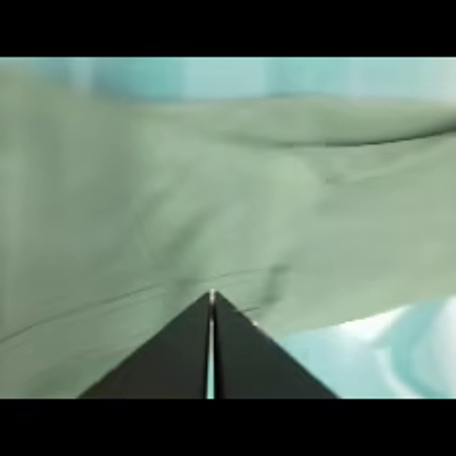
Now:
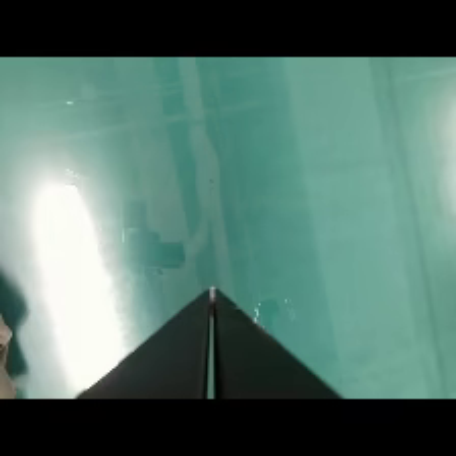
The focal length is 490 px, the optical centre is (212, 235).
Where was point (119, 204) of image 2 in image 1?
out of view
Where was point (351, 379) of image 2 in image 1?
out of view
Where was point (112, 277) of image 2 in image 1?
out of view
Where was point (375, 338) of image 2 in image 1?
out of view
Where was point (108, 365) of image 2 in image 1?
out of view
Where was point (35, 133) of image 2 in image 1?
out of view
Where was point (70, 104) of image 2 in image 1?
out of view
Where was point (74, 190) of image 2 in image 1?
out of view
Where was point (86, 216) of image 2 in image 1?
out of view
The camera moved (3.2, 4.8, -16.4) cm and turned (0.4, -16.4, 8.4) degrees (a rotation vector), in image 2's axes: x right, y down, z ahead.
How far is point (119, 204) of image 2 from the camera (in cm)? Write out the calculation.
Same point in image 1: out of view, so can't triangulate
Estimated depth ≈ 44.5 cm
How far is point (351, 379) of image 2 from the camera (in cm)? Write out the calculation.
Same point in image 1: out of view, so can't triangulate
Estimated depth ≈ 48.3 cm
